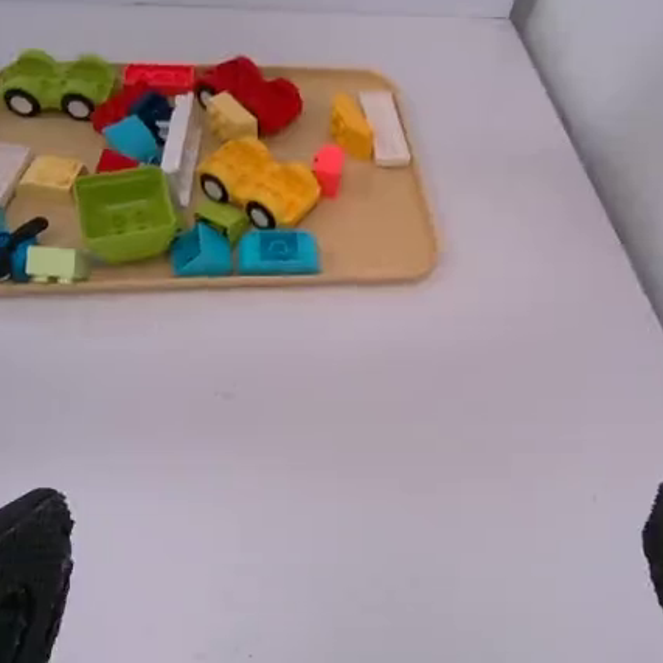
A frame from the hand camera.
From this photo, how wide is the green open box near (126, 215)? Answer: approximately 7.3cm
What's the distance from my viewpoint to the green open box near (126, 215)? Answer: approximately 46.7cm
